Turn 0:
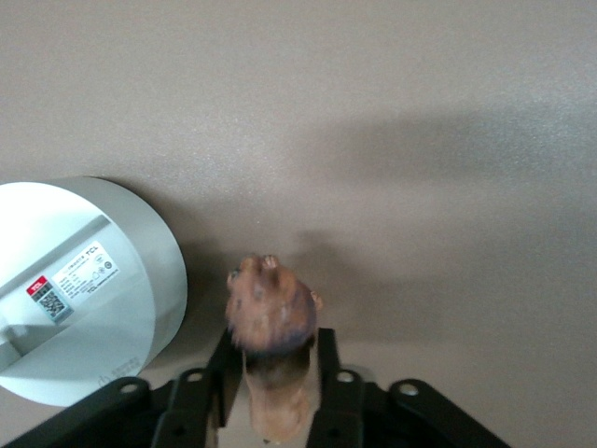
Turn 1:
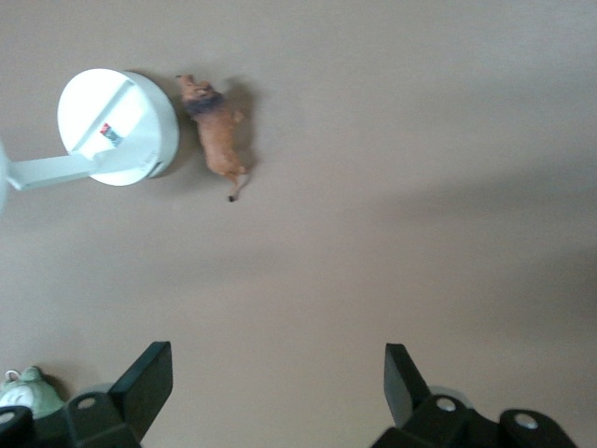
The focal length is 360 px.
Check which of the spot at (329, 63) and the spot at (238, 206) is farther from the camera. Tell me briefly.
I think the spot at (238, 206).

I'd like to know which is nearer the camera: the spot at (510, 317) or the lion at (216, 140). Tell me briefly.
The lion at (216, 140), it seems.

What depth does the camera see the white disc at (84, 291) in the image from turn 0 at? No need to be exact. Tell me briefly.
Depth: 18 cm.

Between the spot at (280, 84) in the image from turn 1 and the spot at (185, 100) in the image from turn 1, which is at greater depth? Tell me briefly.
The spot at (280, 84) in the image from turn 1 is further.

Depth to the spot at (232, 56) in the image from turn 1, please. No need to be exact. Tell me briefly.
It's about 36 cm away.

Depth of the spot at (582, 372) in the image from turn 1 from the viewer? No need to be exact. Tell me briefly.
Approximately 40 cm.

